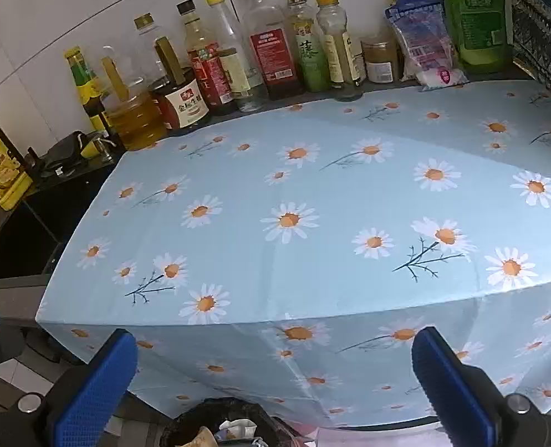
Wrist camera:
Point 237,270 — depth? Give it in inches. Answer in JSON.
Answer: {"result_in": 14.0}
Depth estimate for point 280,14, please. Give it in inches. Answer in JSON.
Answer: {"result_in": 20.9}
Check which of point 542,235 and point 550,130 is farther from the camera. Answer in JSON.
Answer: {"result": "point 550,130"}
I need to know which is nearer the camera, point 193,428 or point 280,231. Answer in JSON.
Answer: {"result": "point 280,231"}
